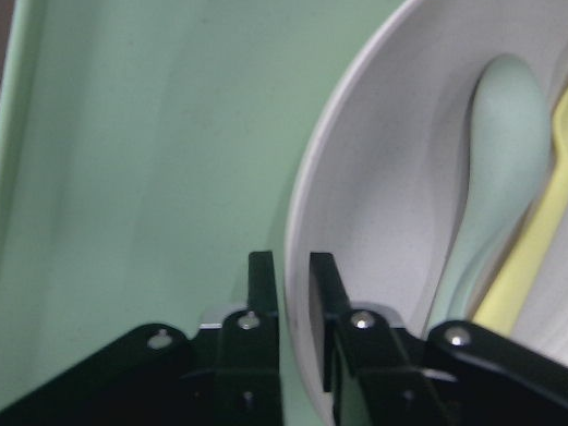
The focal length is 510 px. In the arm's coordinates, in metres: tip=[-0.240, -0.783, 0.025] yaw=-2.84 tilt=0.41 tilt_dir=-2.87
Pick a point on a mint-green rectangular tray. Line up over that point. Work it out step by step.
Mint-green rectangular tray: pixel (186, 36)
Going straight down, the gripper lands at: (294, 286)
Gap right in the picture ≈ -0.027 m
Gap up in the picture ≈ 0.077 m
Picture right, in the arm's axes = (cos(yaw), sin(yaw)) = (cos(-2.84), sin(-2.84)) = (-0.955, -0.297)
Picture up, in the arm's axes = (-sin(yaw), cos(yaw)) = (0.297, -0.955)
Move = gap right × picture right + gap up × picture up = -0.027 × (-0.955, -0.297) + 0.077 × (0.297, -0.955) = (0.049, -0.066) m
Target = tip + move = (-0.240, -0.783) + (0.049, -0.066) = (-0.191, -0.849) m
Length of the move = √(0.049² + (-0.066)²) = 0.082 m
Lined up before moving (within 0.02 m)? 0.082 ≥ 0.02, so no
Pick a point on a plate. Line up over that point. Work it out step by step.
Plate: pixel (377, 202)
Going straight down, the gripper lands at: (294, 286)
Gap right in the picture ≈ 0.036 m
Gap up in the picture ≈ 0.020 m
Picture right, in the arm's axes = (cos(yaw), sin(yaw)) = (cos(-2.84), sin(-2.84)) = (-0.955, -0.297)
Picture up, in the arm's axes = (-sin(yaw), cos(yaw)) = (0.297, -0.955)
Move = gap right × picture right + gap up × picture up = 0.036 × (-0.955, -0.297) + 0.020 × (0.297, -0.955) = (-0.028, -0.030) m
Target = tip + move = (-0.240, -0.783) + (-0.028, -0.030) = (-0.268, -0.813) m
Length of the move = √((-0.028)² + (-0.030)²) = 0.041 m
Lined up before moving (within 0.02 m)? 0.041 ≥ 0.02, so no
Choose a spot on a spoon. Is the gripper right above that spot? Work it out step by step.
Spoon: pixel (508, 137)
Going straight down, the gripper lands at: (294, 286)
Gap right in the picture ≈ 0.081 m
Gap up in the picture ≈ 0.041 m
Picture right, in the arm's axes = (cos(yaw), sin(yaw)) = (cos(-2.84), sin(-2.84)) = (-0.955, -0.297)
Picture up, in the arm's axes = (-sin(yaw), cos(yaw)) = (0.297, -0.955)
Move = gap right × picture right + gap up × picture up = 0.081 × (-0.955, -0.297) + 0.041 × (0.297, -0.955) = (-0.065, -0.063) m
Target = tip + move = (-0.240, -0.783) + (-0.065, -0.063) = (-0.305, -0.846) m
Length of the move = √((-0.065)² + (-0.063)²) = 0.091 m
Lined up (within 0.02 m)? 0.091 ≥ 0.02, so no
